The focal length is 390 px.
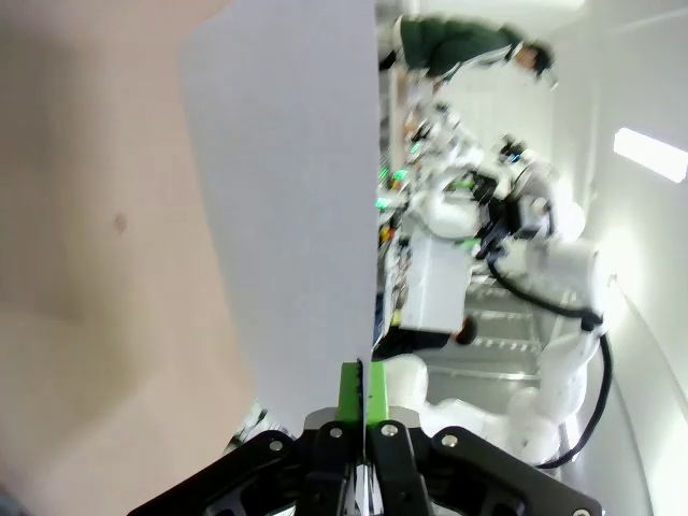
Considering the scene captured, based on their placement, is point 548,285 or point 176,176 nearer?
point 176,176

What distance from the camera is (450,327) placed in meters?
2.418

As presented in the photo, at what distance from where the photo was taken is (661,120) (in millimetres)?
2015

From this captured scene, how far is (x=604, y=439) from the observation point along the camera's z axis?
2475 mm

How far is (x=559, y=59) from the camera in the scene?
3.877m

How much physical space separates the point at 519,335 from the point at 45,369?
233.44 inches

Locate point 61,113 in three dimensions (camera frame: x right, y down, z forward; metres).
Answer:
(-0.202, -0.106, 0.212)

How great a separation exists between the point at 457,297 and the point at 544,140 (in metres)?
3.376

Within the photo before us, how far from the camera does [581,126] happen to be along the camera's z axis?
355.7 centimetres

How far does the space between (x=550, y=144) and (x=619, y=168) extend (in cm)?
187.6

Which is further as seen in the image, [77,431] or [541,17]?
[541,17]

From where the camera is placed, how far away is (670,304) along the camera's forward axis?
2.003 metres

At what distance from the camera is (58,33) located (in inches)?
7.38

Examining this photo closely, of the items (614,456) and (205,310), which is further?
(614,456)

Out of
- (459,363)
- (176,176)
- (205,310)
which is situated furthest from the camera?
(459,363)

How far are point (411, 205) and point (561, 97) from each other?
3.230 meters

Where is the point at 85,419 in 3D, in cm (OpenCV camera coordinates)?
(-21.4, 13.1, 25.4)

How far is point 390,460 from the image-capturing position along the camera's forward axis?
85 millimetres

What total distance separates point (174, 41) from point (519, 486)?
41.5 centimetres

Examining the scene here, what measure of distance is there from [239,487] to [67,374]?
0.247 meters

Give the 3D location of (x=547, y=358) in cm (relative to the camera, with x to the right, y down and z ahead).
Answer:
(43.9, 20.8, 74.0)

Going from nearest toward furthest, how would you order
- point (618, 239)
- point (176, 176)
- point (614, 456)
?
point (176, 176) → point (614, 456) → point (618, 239)

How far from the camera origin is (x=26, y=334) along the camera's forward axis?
0.202m
